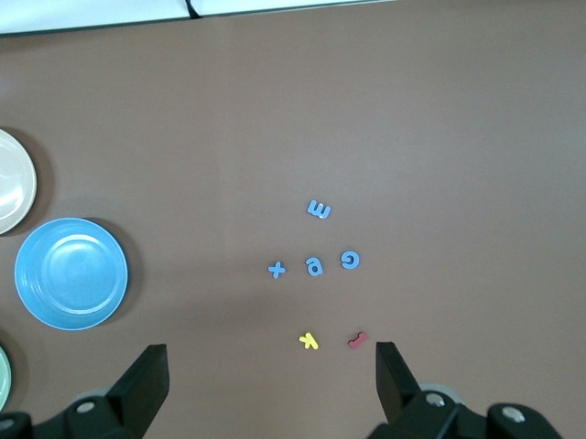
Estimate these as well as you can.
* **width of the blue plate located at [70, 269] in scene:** 7.7 in
